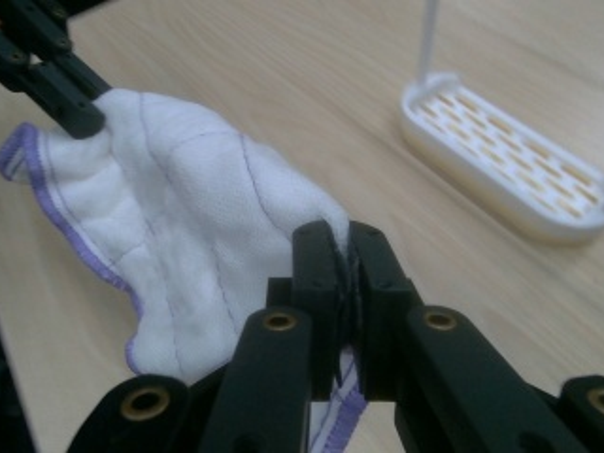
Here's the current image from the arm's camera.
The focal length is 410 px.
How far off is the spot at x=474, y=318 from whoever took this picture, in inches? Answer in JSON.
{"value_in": 9.6}
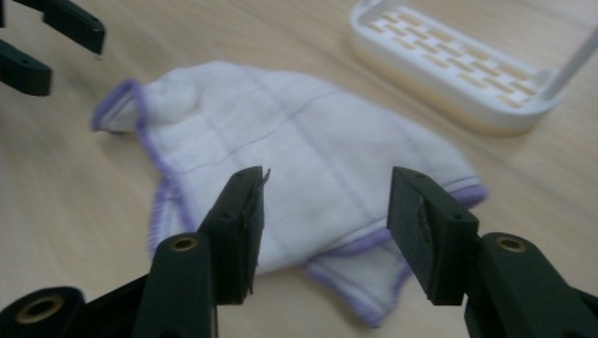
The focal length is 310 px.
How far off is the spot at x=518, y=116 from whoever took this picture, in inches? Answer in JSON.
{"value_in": 7.6}
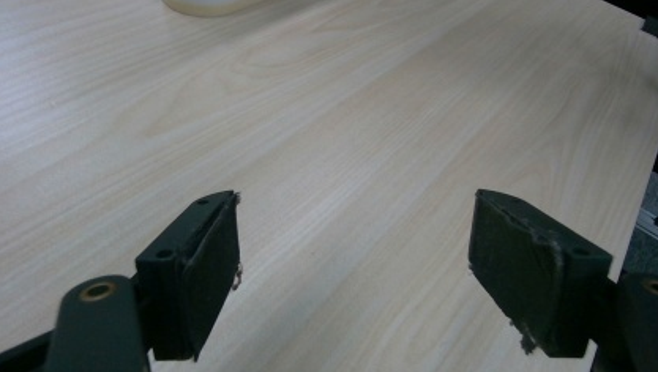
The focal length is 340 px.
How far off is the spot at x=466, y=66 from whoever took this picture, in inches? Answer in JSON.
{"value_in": 11.2}
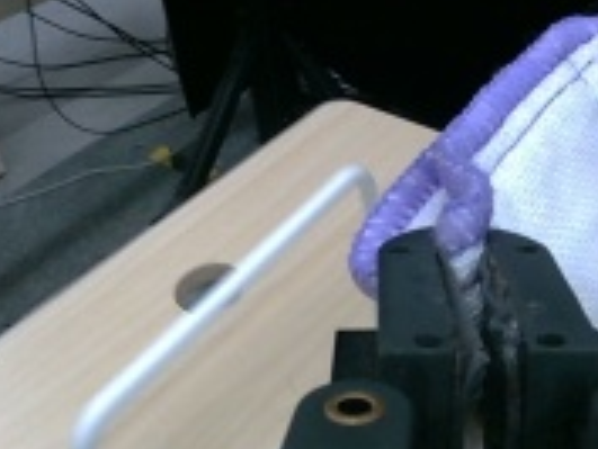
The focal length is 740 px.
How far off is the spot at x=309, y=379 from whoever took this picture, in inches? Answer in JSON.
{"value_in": 17.9}
